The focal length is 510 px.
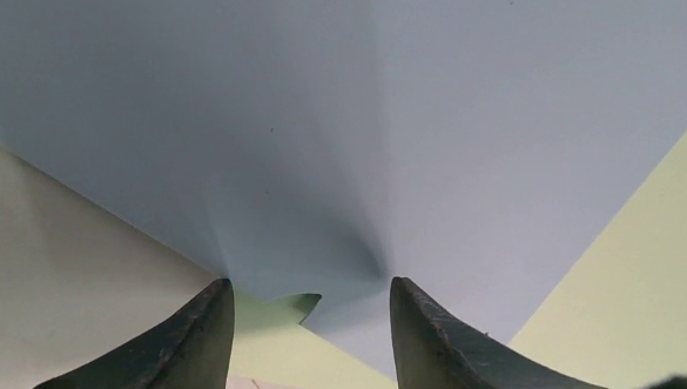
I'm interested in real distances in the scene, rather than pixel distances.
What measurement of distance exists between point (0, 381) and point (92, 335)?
0.029 m

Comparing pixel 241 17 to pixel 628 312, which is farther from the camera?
pixel 628 312

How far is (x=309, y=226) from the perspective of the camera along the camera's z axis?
151 millimetres

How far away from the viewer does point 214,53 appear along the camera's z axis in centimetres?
13.3

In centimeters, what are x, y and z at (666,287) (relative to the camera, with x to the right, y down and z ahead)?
(12.3, 3.6, 19.5)

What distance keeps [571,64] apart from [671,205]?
0.226ft

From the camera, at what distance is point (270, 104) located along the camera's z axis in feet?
0.459

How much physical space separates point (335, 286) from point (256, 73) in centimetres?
6.8

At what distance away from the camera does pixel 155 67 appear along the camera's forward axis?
5.11 inches

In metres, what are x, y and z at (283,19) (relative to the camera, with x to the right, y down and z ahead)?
(-0.016, -0.046, 0.136)

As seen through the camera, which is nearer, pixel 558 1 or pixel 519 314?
pixel 558 1

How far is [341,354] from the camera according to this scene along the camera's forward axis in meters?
0.165

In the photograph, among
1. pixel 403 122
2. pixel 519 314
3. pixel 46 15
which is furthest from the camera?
pixel 519 314

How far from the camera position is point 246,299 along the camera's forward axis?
0.494 ft

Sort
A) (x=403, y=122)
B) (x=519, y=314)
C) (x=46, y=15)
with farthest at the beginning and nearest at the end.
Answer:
(x=519, y=314)
(x=403, y=122)
(x=46, y=15)

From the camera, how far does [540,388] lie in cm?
6.9

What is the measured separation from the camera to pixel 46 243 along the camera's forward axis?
0.131 meters

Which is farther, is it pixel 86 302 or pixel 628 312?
pixel 628 312

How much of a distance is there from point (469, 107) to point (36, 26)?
118mm

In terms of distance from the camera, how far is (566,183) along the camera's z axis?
0.563 feet

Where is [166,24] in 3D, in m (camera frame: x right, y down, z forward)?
(-0.045, -0.043, 0.128)

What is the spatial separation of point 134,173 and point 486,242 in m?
0.112
